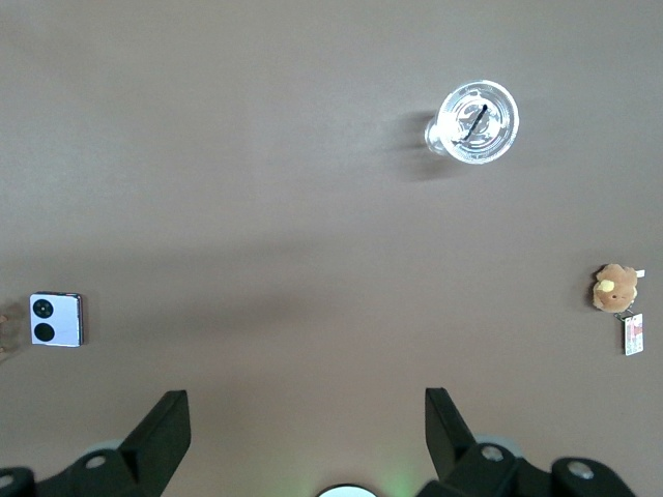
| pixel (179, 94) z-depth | 0.595 m |
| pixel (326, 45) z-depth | 0.585 m |
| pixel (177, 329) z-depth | 0.656 m |
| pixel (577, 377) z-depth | 0.678 m |
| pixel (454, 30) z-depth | 0.583 m |
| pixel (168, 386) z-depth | 0.673 m |
